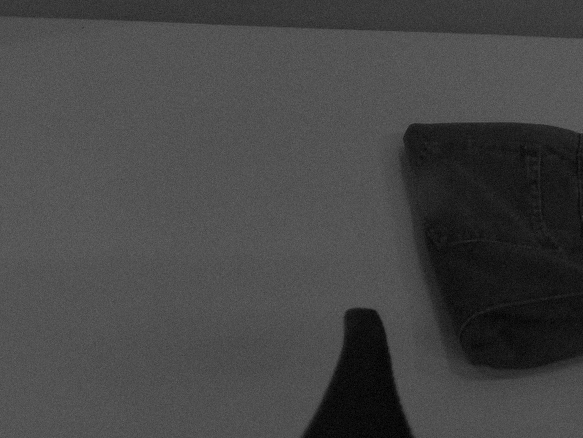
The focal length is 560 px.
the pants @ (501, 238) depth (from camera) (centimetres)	50.6
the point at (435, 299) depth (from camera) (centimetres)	49.7
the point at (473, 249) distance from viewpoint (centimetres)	50.2
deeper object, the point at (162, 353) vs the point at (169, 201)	point at (169, 201)
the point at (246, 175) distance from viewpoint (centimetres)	56.4
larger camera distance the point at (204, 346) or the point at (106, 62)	point at (106, 62)
